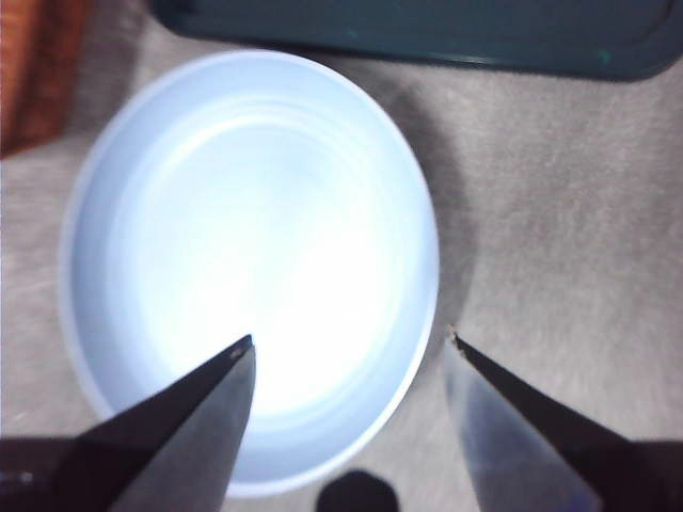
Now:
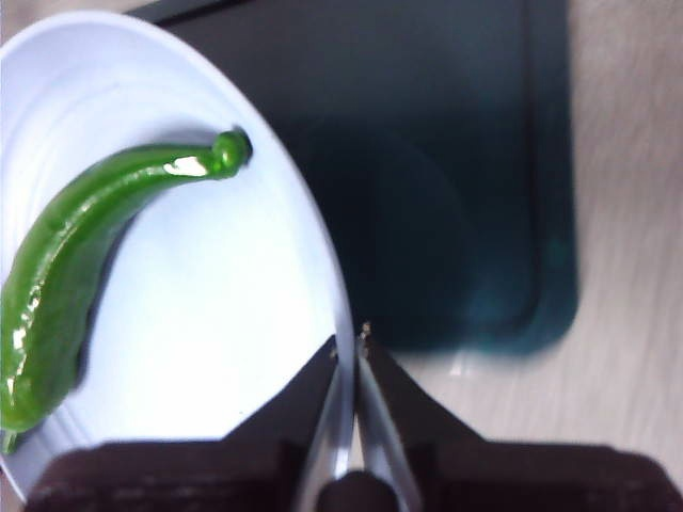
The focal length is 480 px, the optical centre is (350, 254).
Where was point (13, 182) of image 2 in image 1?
out of view
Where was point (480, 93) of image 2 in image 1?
out of view
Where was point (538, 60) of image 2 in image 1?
out of view
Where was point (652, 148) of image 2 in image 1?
out of view
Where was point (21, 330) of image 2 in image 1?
out of view
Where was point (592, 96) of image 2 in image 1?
out of view
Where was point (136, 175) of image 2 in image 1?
out of view
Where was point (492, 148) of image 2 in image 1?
out of view
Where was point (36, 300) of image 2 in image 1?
out of view
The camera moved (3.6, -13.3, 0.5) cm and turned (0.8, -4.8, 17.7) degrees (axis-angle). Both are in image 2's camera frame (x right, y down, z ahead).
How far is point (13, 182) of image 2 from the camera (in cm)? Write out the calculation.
Same point in image 1: out of view, so can't triangulate
Estimated depth ≈ 18.4 cm
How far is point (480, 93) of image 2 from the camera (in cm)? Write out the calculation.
Same point in image 1: out of view, so can't triangulate
Estimated depth ≈ 17.3 cm
